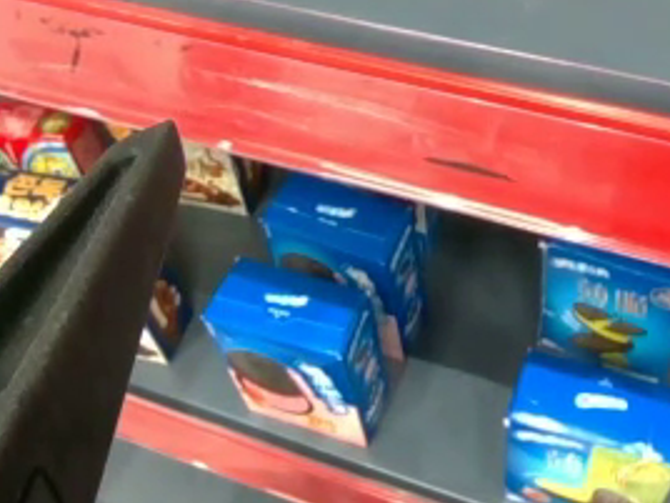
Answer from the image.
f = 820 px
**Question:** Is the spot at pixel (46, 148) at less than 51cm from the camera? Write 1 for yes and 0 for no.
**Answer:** 0

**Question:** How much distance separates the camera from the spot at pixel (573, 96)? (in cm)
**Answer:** 21.2cm.

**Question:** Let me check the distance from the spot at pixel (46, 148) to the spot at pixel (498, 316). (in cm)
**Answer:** 38.6cm.

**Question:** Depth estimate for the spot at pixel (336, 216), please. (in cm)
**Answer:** 54.7cm.

